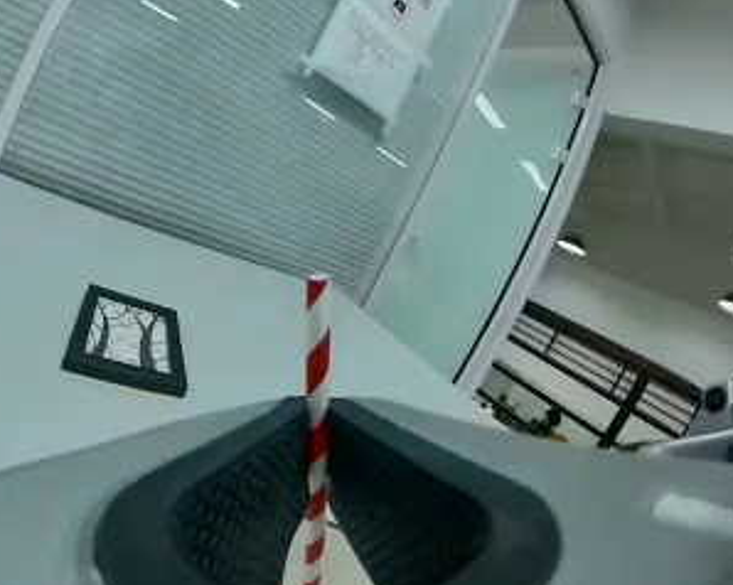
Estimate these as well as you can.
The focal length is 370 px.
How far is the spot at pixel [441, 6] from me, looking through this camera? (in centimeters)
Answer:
92.0cm, roughly.
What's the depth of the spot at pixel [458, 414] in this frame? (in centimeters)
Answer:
Its depth is about 66.0cm.
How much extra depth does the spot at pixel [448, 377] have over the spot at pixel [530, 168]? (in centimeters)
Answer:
by 30.7cm
